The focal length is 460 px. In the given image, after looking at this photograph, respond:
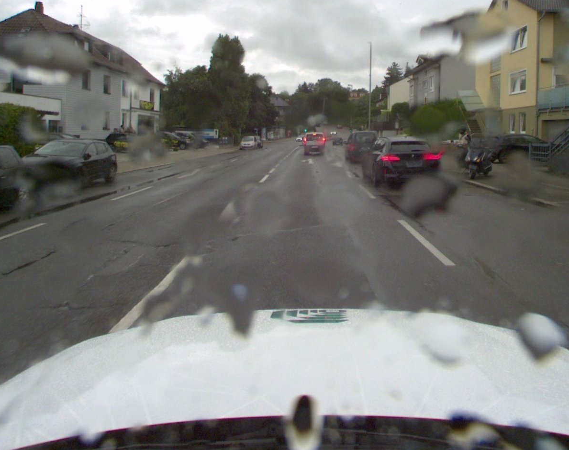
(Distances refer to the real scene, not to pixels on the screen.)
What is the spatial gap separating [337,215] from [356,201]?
1854mm

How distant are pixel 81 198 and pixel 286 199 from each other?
5.15 meters

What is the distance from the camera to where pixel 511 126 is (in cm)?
3031

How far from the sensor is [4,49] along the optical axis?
29.6 metres

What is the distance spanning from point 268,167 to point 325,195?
11.2 meters

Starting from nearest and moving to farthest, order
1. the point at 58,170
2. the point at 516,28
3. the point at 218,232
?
the point at 218,232
the point at 58,170
the point at 516,28

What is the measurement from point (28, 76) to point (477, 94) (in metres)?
32.9

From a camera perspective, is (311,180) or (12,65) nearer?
(311,180)

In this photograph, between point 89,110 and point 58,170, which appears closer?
point 58,170

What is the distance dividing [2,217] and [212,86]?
51.3 meters

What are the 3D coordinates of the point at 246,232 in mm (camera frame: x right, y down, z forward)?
(-590, 80, 7546)

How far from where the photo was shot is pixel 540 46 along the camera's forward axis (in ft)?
84.2

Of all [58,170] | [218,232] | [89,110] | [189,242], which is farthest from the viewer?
[89,110]

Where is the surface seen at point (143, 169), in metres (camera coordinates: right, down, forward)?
(-6.64, -2.67, 22.13)

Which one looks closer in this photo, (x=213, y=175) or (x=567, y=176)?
(x=567, y=176)

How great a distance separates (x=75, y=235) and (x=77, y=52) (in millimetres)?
29556

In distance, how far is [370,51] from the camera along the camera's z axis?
40814mm

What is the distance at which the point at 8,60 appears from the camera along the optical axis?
97.7 ft

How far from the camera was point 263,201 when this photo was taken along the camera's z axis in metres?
11.1

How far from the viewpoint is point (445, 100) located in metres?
37.4

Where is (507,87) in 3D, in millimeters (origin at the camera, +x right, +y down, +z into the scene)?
(15410, -9309, 30403)

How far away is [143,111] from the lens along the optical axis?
44.2m

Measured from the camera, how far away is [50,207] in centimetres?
1066
